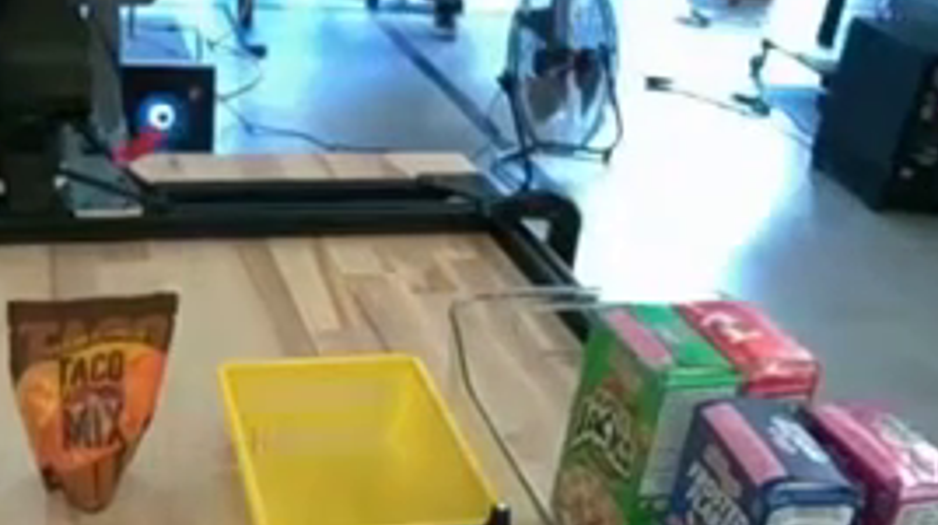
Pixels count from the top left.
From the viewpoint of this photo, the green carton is 496 millimetres away.
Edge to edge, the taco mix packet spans 66 millimetres.
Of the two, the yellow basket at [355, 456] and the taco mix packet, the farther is the yellow basket.
